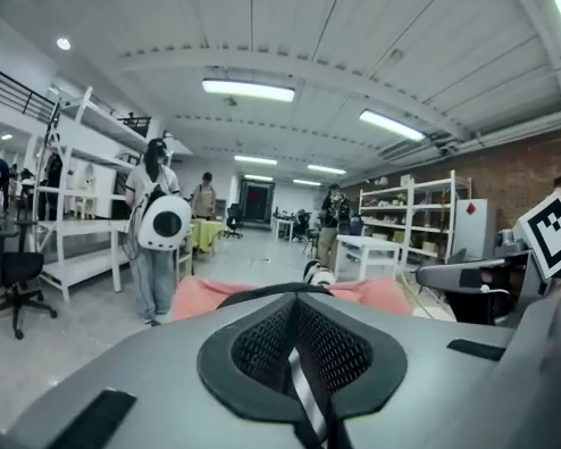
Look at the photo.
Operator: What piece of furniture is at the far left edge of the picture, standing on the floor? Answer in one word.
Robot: Chair
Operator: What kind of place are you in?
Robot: You are in a large indoor workspace with a pale floor and a white ceiling.
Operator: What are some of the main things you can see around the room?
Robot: People, shelves, tables, chairs, ceiling lights
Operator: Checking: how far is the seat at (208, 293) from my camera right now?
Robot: Around 0.40 meters
